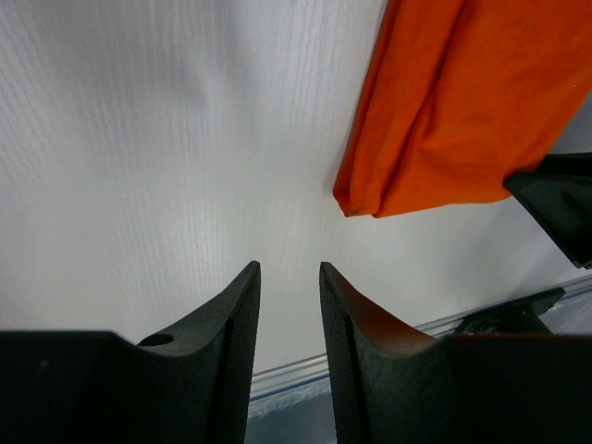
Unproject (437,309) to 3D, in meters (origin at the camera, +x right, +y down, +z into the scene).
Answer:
(0.182, 0.110, 0.467)

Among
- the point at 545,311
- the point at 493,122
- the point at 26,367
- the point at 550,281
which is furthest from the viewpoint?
the point at 545,311

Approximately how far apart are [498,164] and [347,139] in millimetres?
108

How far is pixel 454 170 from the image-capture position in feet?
0.772

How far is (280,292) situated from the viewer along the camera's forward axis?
1.034 feet

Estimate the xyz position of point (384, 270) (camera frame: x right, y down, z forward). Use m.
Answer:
(0.084, 0.044, 0.347)

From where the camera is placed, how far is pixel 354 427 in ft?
0.243

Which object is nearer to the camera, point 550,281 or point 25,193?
point 25,193

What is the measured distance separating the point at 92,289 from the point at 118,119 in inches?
5.03

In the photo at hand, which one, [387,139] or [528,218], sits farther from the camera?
[528,218]

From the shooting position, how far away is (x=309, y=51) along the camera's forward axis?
172 millimetres

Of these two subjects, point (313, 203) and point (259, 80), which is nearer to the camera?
point (259, 80)

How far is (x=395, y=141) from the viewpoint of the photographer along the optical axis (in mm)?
215

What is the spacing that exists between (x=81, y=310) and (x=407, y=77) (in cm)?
25.4

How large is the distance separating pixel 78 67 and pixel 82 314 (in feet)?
0.578

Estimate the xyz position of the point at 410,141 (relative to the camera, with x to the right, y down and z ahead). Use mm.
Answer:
(68, -50, 219)

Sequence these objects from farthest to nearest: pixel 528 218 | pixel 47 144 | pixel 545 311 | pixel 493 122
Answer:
pixel 545 311, pixel 528 218, pixel 493 122, pixel 47 144

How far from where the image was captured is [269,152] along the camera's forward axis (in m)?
0.207

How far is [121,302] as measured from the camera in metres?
0.256

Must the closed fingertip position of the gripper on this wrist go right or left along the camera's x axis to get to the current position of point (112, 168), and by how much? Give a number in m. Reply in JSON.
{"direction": "left", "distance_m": 0.090}

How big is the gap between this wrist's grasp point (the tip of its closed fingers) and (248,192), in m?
0.086

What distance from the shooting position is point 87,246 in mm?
211

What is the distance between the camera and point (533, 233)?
0.398 meters

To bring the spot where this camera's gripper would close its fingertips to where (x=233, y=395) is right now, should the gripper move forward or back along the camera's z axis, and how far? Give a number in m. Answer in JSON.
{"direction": "back", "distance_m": 0.071}

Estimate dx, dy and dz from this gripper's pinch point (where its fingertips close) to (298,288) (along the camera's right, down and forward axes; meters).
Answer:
(0.005, 0.038, 0.169)

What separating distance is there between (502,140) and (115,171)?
231 mm

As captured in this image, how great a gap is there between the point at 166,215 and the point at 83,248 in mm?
51
